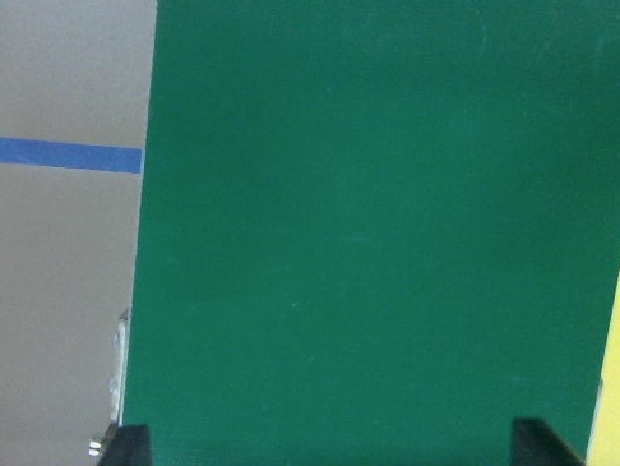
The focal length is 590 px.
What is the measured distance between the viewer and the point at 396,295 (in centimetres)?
18.5

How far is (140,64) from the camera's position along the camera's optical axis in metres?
0.235

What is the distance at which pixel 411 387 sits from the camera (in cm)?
19.0

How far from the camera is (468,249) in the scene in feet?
0.606

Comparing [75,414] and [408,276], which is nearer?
[408,276]

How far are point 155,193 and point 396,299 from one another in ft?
0.263

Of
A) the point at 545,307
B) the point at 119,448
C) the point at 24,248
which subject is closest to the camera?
the point at 119,448

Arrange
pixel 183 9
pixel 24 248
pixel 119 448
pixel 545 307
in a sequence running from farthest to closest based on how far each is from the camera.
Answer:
pixel 24 248 > pixel 545 307 > pixel 183 9 > pixel 119 448

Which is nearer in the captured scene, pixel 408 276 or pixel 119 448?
pixel 119 448

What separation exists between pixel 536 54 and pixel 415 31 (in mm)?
37

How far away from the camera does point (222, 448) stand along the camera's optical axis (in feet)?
0.612

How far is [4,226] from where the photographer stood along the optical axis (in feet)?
0.779

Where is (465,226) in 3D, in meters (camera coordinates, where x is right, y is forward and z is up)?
(0.048, 0.184, 0.002)

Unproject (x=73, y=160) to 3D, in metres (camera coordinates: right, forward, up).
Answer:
(-0.096, 0.236, 0.030)

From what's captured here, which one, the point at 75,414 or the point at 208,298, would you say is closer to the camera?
the point at 208,298

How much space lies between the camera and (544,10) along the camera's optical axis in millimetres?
177

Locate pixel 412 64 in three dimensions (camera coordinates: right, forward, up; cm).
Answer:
(3.1, 17.6, 5.0)

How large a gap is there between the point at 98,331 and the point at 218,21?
5.68 inches

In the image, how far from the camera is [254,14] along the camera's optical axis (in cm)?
16.9

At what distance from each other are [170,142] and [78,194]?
88 mm

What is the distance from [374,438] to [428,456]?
0.062ft

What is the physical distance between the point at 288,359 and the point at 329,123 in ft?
0.242

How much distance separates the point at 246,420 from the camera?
0.610ft
